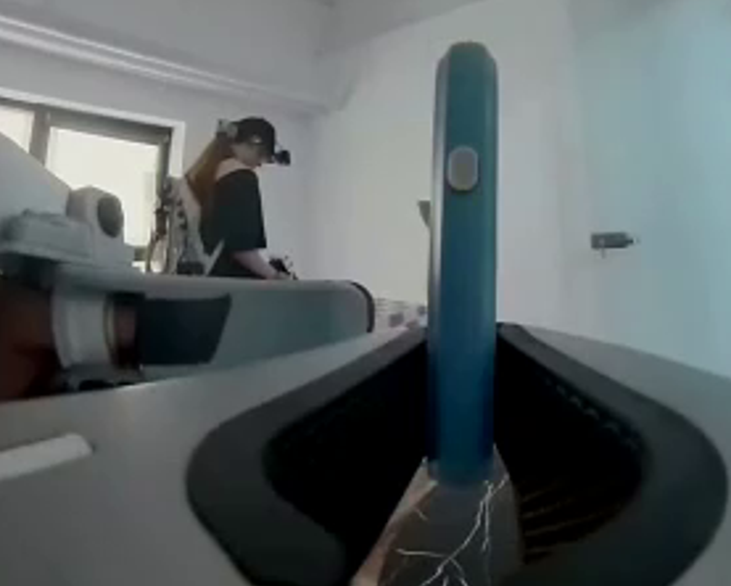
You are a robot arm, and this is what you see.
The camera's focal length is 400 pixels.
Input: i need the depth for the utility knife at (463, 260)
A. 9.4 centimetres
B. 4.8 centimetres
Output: A
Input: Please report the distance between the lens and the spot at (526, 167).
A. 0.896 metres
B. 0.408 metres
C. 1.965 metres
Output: C
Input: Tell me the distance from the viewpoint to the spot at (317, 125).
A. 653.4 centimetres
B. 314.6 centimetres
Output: B
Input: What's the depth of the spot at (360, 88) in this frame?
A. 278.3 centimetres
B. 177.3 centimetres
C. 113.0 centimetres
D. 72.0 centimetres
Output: A
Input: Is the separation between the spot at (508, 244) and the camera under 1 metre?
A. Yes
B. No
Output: B
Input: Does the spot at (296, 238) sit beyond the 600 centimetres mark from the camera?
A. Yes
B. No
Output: B
